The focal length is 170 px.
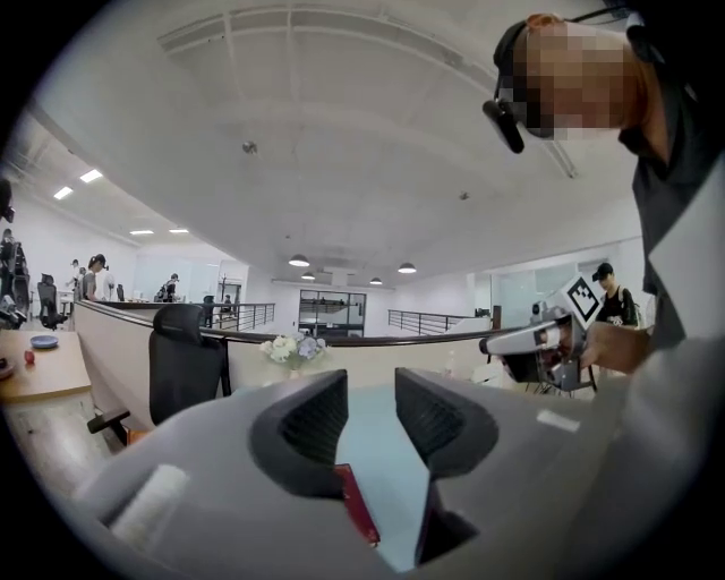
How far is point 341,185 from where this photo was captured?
3013 millimetres

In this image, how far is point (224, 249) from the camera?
9.561ft

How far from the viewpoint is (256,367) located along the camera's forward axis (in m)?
0.718

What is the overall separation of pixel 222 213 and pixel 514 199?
5816mm

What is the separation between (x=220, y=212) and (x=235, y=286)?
2.886 metres

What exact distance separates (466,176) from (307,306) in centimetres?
707.2

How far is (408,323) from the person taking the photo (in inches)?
246.85

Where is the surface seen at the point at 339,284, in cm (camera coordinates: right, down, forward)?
(-107.1, -8.7, 683.8)

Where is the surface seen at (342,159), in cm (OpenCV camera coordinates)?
(-38.2, -213.2, 242.6)

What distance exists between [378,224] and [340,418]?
4.592m

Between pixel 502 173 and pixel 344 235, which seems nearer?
pixel 502 173

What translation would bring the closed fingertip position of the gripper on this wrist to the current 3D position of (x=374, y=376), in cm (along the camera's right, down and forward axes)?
(4.1, 44.8, 77.3)

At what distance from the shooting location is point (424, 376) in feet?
0.279

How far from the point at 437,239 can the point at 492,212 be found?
1837mm

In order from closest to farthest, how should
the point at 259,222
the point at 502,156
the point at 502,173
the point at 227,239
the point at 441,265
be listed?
the point at 502,156 < the point at 502,173 < the point at 227,239 < the point at 259,222 < the point at 441,265

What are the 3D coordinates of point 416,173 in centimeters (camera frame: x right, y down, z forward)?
(91.6, -205.3, 268.1)

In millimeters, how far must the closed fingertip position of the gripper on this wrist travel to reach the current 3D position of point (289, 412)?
68

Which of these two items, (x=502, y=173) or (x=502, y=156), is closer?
(x=502, y=156)

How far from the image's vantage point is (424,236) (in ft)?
15.579

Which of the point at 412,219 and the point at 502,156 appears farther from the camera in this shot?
the point at 412,219

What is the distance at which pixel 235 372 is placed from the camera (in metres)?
0.683

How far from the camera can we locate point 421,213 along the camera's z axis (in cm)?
379.2

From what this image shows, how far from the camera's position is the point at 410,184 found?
2.935 metres

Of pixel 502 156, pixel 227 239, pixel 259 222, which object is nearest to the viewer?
pixel 502 156

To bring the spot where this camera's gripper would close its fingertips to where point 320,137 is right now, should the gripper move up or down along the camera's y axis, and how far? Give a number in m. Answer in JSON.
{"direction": "up", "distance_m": 2.282}

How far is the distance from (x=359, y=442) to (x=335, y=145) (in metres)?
3.236

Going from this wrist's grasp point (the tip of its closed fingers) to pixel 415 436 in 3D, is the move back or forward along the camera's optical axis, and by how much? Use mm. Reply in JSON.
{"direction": "back", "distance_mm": 40}
